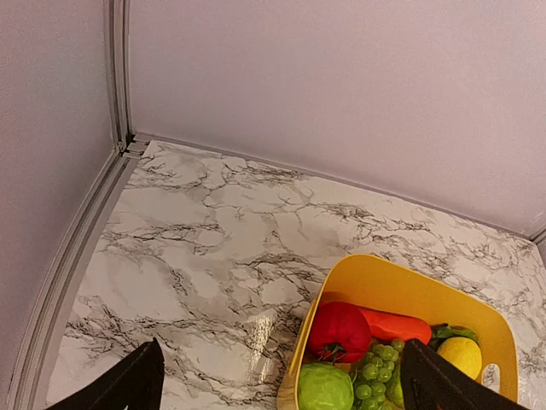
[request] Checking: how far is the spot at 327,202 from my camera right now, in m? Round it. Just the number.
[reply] 0.51
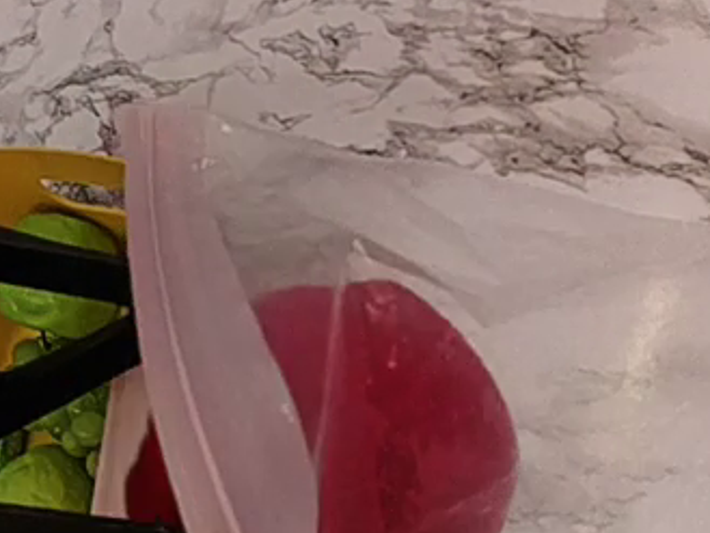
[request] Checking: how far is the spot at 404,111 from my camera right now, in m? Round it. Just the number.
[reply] 0.41
